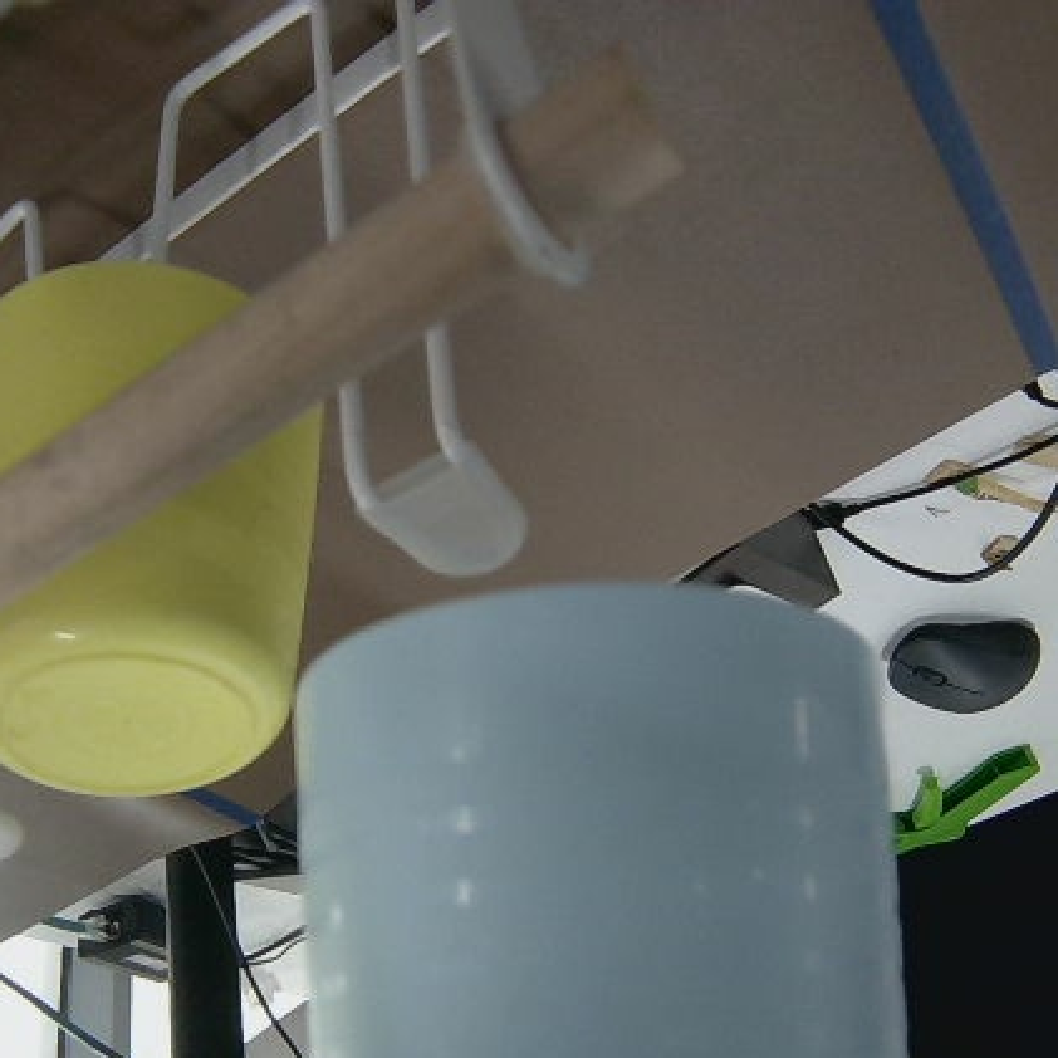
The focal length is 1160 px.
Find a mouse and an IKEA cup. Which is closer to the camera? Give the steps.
Mouse: pixel (946, 664), depth ≈ 74.5 cm
IKEA cup: pixel (601, 830), depth ≈ 10.2 cm
Depths: 10.2 < 74.5
Answer: IKEA cup
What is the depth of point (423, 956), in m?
0.10
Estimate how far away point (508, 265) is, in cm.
11.6
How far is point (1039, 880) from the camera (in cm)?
115.7
